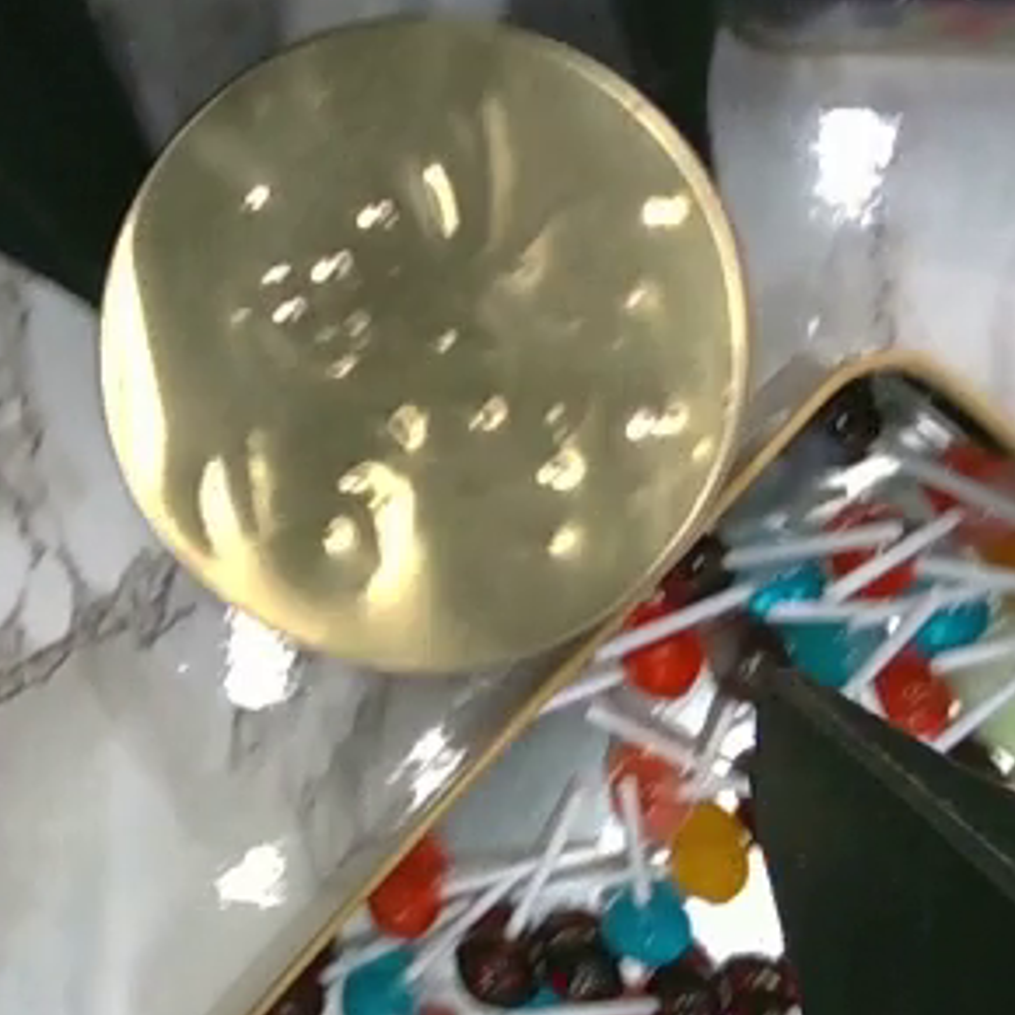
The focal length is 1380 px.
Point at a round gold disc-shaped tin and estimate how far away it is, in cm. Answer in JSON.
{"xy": [425, 309], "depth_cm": 17.1}
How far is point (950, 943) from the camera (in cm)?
9.2
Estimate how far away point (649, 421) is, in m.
0.168
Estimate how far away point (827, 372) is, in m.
0.226
